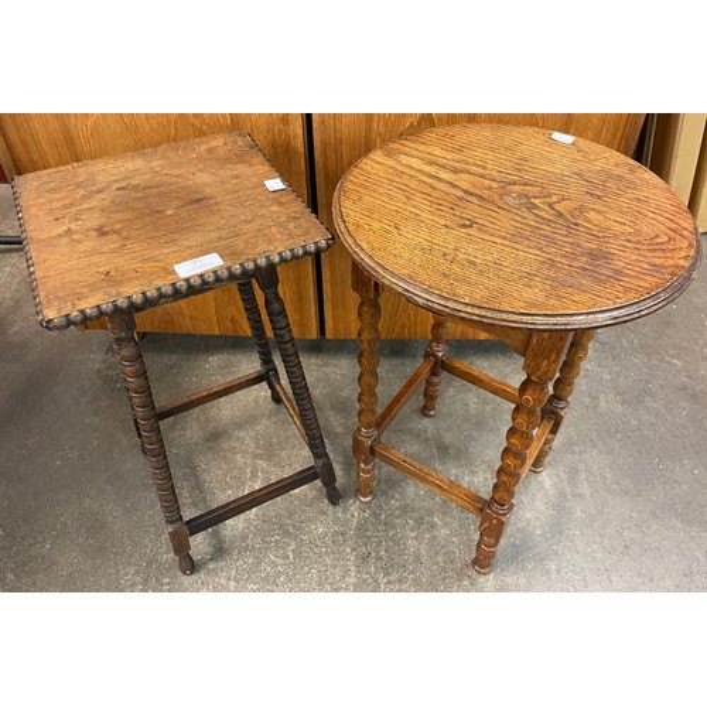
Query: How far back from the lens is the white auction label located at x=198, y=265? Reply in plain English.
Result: About 1.4 m from the camera.
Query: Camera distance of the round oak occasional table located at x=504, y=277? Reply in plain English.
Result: Roughly 1.3 m.
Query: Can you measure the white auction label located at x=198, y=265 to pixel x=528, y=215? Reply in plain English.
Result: ~0.5 m
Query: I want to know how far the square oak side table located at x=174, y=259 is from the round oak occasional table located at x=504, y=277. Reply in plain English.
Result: It comes to 0.5 m.
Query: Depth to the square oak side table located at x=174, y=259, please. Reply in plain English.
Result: About 1.4 m from the camera.
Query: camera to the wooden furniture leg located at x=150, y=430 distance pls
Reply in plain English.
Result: Around 1.6 m.
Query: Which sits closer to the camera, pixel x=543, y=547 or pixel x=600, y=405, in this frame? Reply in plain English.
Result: The nearer one is pixel x=543, y=547.
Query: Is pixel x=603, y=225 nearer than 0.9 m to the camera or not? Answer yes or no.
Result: no
